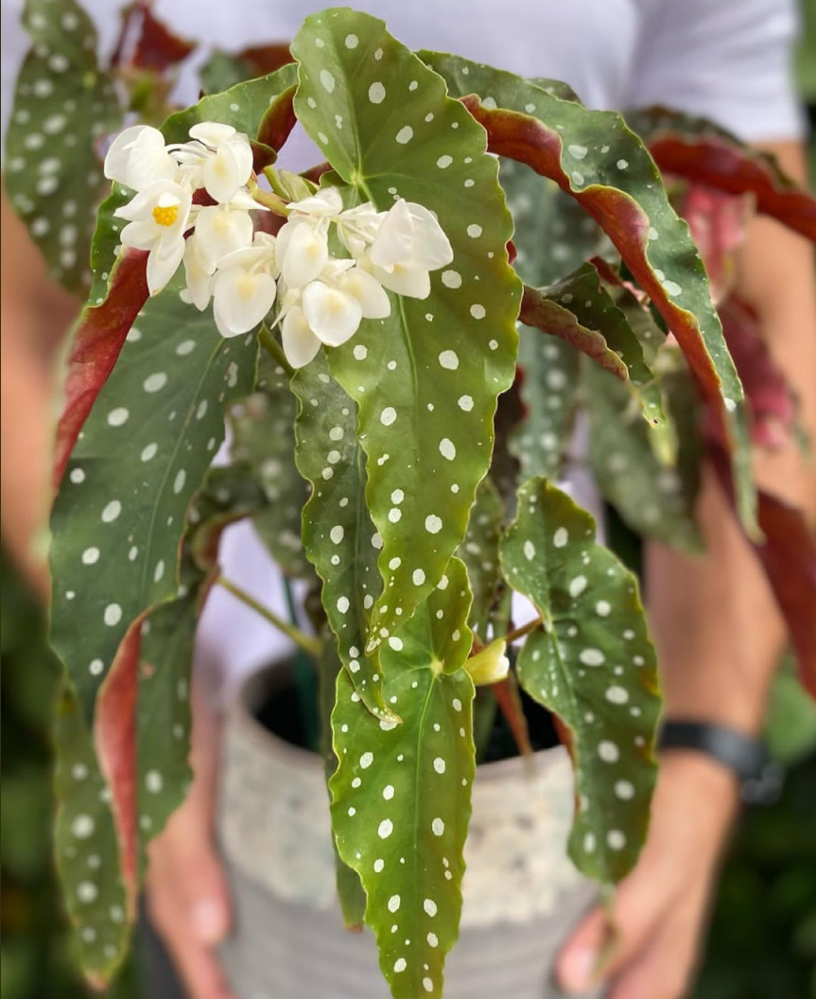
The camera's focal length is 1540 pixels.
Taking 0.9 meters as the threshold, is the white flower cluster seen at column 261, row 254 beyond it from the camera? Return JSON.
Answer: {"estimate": false}
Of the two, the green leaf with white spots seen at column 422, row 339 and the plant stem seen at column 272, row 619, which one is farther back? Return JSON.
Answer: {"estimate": "plant stem"}
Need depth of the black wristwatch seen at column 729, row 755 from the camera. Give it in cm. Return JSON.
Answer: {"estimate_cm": 86.6}
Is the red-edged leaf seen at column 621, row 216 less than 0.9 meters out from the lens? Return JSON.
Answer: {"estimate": true}
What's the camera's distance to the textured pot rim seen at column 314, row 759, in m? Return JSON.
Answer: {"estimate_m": 0.637}
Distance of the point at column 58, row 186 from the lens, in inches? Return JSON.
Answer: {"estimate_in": 24.6}
